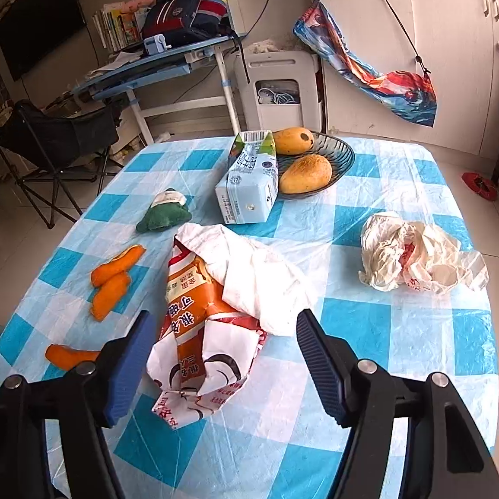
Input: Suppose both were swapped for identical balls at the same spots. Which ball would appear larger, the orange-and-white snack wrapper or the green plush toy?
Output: The orange-and-white snack wrapper.
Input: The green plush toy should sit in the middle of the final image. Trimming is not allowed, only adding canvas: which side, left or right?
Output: Left.
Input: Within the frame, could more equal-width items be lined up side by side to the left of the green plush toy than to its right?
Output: No.
